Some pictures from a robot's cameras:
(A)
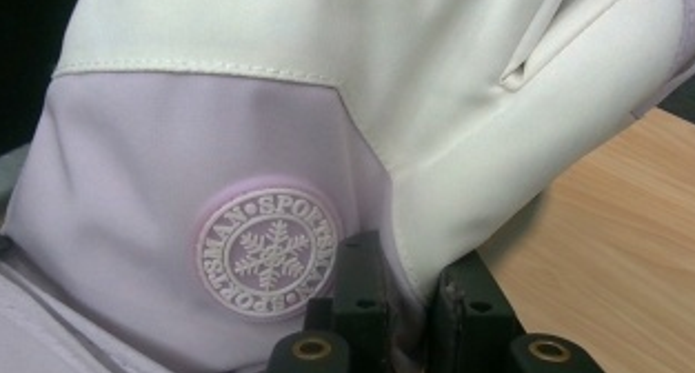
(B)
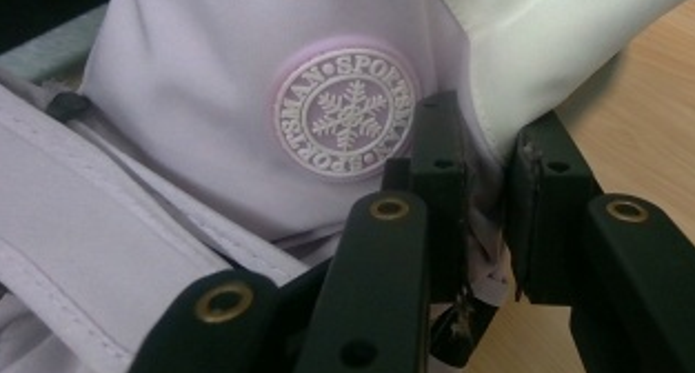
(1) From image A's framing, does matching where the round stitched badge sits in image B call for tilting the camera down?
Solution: yes
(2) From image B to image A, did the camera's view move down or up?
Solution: up
